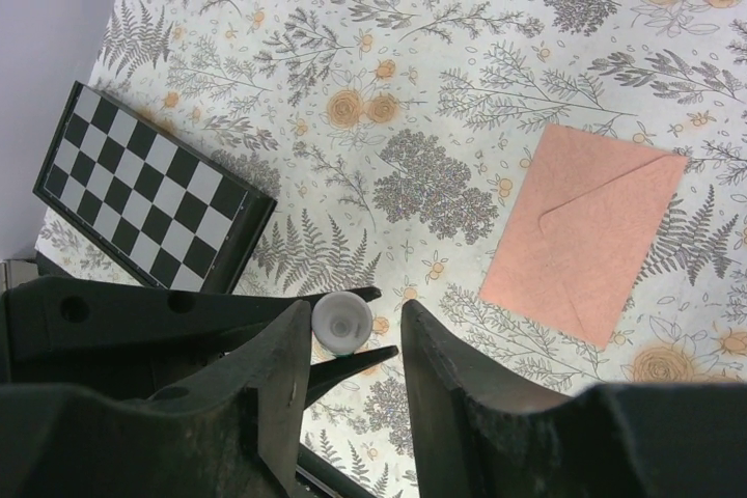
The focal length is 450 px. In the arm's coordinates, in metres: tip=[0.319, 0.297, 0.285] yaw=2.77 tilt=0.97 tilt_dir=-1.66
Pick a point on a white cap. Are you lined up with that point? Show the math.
White cap: pixel (342, 313)
Where the gripper would land, going straight down: (475, 285)
Error right in the picture ≈ -0.003 m
Error up in the picture ≈ -0.001 m
Picture right, in the arm's axes = (cos(yaw), sin(yaw)) = (cos(2.77), sin(2.77)) = (-0.932, 0.363)
Picture up, in the arm's axes = (-sin(yaw), cos(yaw)) = (-0.363, -0.932)
Move = error right × picture right + error up × picture up = -0.003 × (-0.932, 0.363) + (-0.001) × (-0.363, -0.932) = (0.003, 0.000) m
Goal = tip + move = (0.319, 0.297) + (0.003, 0.000) = (0.322, 0.297) m
Distance to move = √(0.003² + 0.000²) = 0.003 m
Lined up (within 0.02 m)? 0.003 < 0.02, so yes
